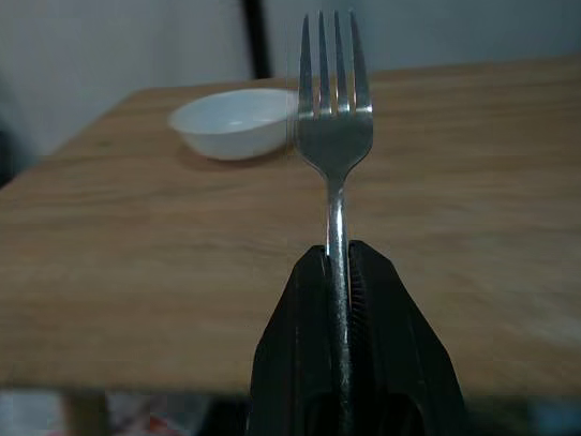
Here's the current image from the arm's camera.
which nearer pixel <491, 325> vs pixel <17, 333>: pixel <491, 325>
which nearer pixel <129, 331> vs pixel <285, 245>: pixel <129, 331>
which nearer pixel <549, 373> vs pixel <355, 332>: pixel <355, 332>
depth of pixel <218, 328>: 9.2 inches
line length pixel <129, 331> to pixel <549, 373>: 8.1 inches
